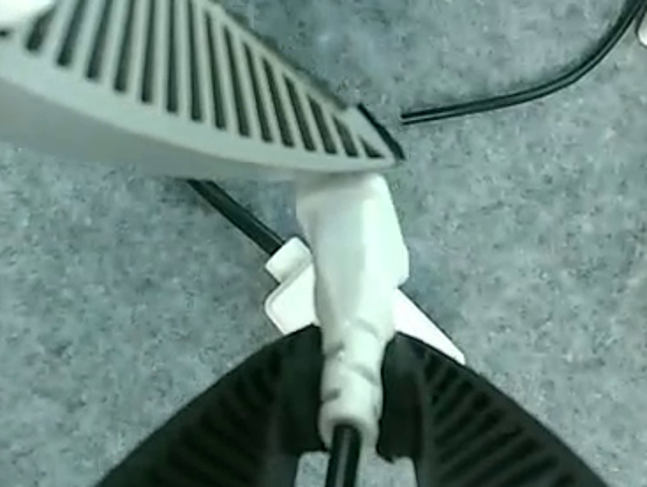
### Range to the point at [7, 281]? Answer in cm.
Approximately 21.7 cm.

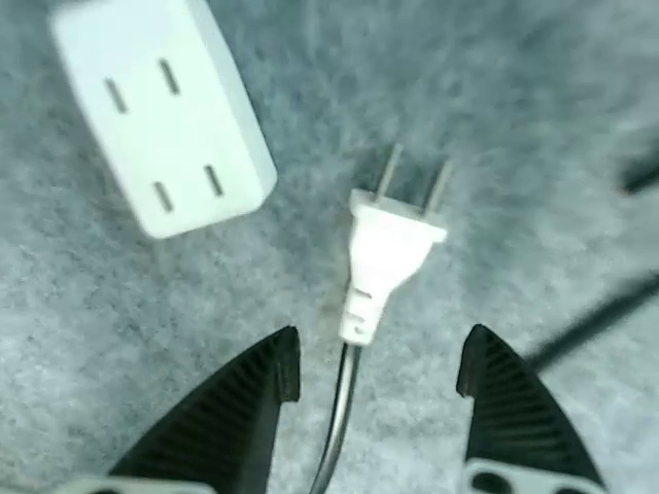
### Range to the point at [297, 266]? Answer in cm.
Approximately 12.6 cm.

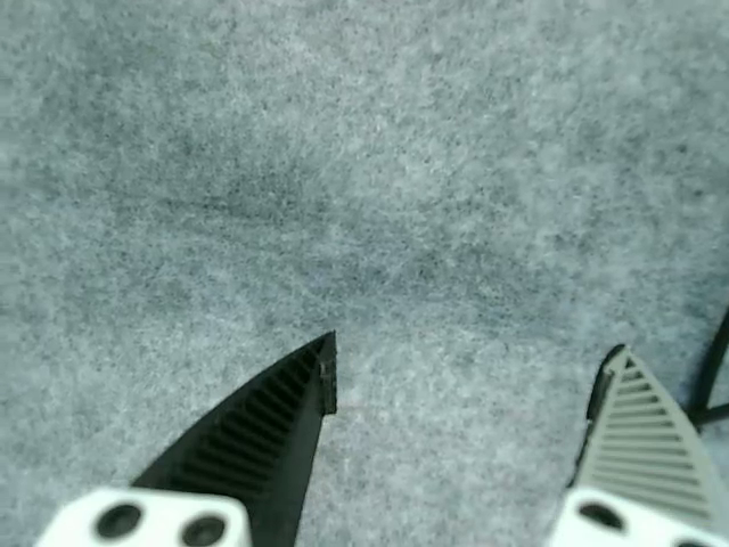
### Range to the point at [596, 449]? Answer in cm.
Approximately 8.7 cm.

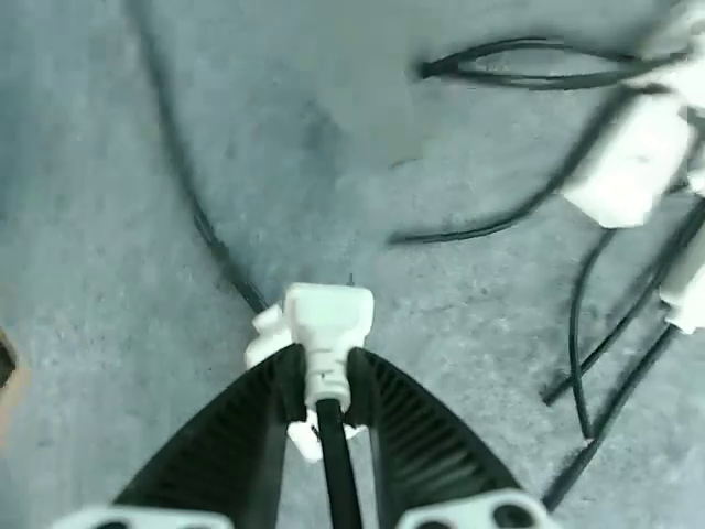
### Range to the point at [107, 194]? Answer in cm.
Approximately 19.0 cm.

